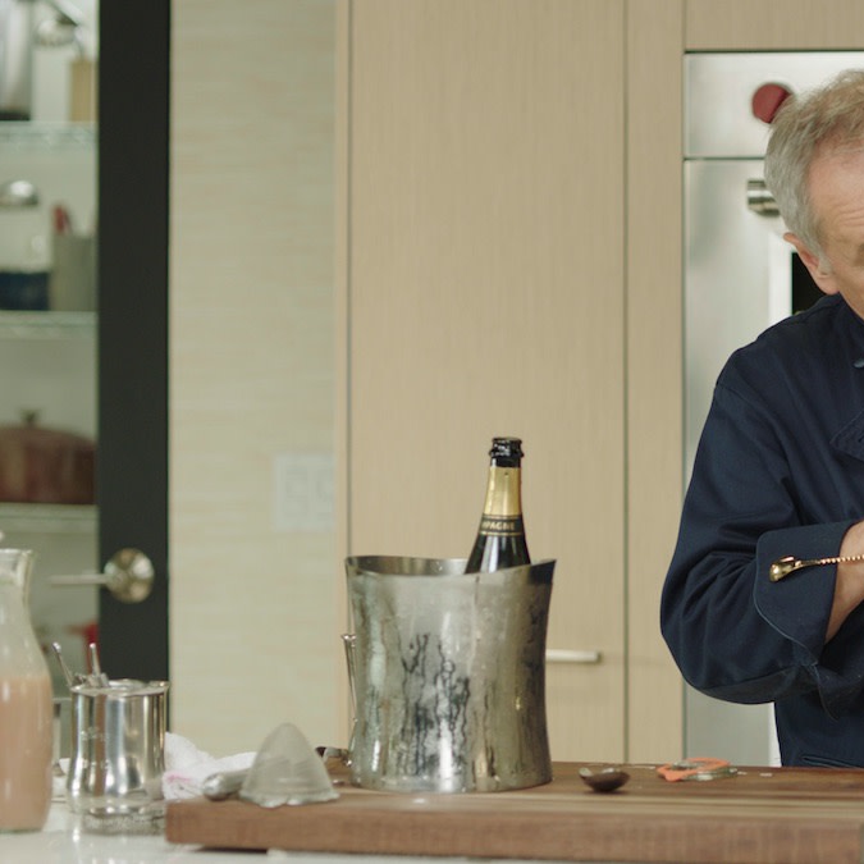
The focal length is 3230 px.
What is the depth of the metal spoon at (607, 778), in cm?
310.1
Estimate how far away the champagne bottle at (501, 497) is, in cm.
317.6
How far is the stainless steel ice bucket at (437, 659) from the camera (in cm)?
309.3
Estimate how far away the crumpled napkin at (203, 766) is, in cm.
320.4
